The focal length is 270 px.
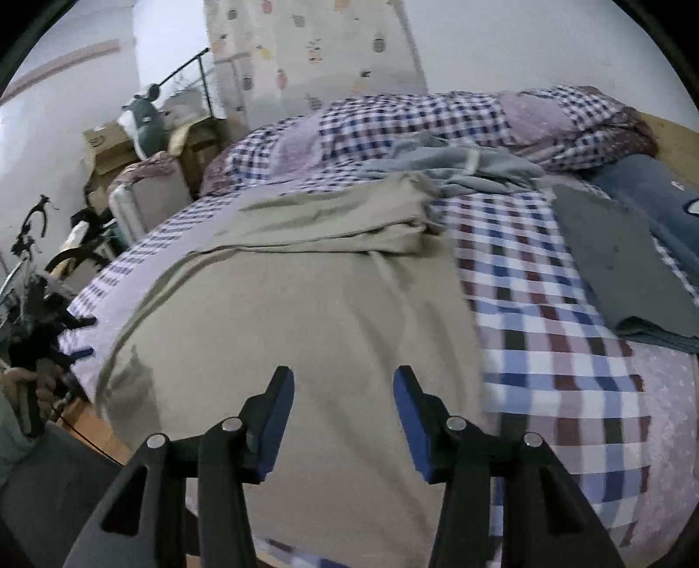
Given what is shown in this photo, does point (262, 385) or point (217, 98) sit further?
point (217, 98)

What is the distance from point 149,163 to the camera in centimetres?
100.5

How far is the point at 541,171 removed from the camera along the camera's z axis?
1.595 ft

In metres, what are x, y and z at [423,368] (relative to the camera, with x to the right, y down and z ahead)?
(0.060, 0.050, 0.196)

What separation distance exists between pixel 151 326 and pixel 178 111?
1.808 meters

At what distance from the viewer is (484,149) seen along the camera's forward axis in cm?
51.9

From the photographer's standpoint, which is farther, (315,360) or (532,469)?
(315,360)

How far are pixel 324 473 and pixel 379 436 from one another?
4.5 cm

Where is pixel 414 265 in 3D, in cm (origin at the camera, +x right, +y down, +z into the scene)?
(8.3, -4.4, 31.1)

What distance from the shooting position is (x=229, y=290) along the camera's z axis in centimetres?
34.1

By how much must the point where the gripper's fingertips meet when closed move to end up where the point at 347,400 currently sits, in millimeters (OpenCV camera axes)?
(1, 36, 62)

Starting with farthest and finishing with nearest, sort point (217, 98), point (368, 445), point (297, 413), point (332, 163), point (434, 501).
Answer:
1. point (217, 98)
2. point (332, 163)
3. point (297, 413)
4. point (368, 445)
5. point (434, 501)

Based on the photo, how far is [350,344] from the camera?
0.230 metres

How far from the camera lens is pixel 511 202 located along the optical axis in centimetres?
46.0

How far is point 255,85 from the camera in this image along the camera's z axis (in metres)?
1.143

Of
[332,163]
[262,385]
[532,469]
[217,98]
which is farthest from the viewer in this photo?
[217,98]

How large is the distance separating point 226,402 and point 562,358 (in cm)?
30.8

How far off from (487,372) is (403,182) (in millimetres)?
360

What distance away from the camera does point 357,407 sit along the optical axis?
0.184 metres

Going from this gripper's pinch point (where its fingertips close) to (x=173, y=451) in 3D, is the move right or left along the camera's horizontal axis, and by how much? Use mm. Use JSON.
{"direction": "left", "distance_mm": 55}

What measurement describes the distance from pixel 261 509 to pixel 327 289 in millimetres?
231

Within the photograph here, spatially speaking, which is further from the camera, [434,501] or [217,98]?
[217,98]

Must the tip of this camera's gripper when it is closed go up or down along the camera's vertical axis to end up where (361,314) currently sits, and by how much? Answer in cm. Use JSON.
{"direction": "up", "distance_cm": 2.6}

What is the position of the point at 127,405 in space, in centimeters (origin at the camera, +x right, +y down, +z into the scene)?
(-27.4, 12.9, 23.7)

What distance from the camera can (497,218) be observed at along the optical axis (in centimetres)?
41.7

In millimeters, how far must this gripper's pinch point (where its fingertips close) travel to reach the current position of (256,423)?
61

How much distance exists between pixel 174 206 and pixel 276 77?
0.940 meters
